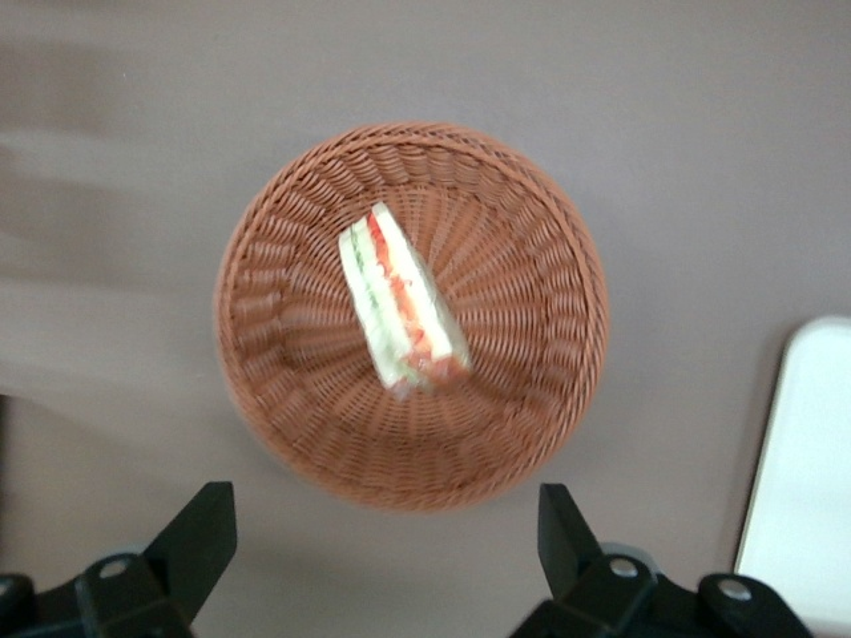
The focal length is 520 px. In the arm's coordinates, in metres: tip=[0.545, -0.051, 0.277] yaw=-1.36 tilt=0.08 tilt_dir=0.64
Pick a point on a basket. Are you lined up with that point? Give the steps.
Basket: at (532, 266)
Spot straight below the gripper: (416, 387)
Error right in the image ~ 0.089 m
Error up in the image ~ 0.076 m
Image right, in the arm's axes = (cos(yaw), sin(yaw)) = (cos(-1.36), sin(-1.36)) = (0.209, -0.978)
Image up, in the arm's axes = (-sin(yaw), cos(yaw)) = (0.978, 0.209)
Move = error right * image right + error up * image up = 0.089 * (0.209, -0.978) + 0.076 * (0.978, 0.209) = (0.093, -0.071) m
New position = tip + move = (0.545, -0.051) + (0.093, -0.071) = (0.638, -0.122) m
Length of the move = sqrt(0.093**2 + (-0.071)**2) = 0.117 m
Lined up (within 0.02 m)? 0.117 >= 0.02, so no
